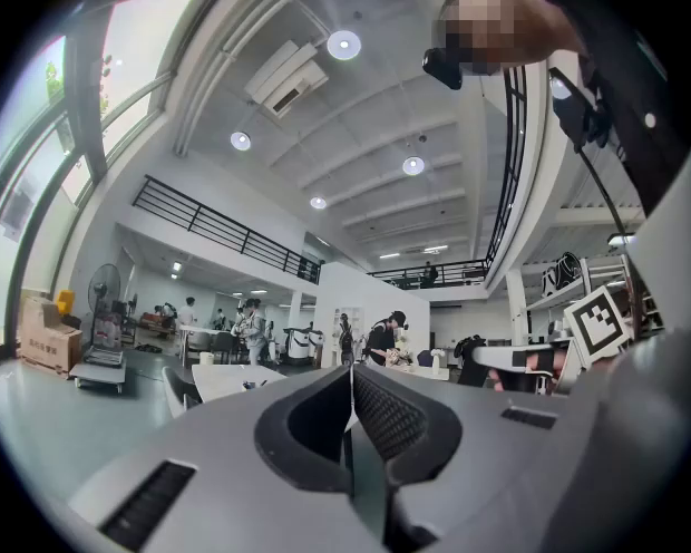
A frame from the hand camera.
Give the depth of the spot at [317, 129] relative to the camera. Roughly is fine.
12 feet
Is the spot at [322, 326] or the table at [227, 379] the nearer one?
The table at [227, 379]
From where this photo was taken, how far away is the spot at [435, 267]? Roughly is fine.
18 feet
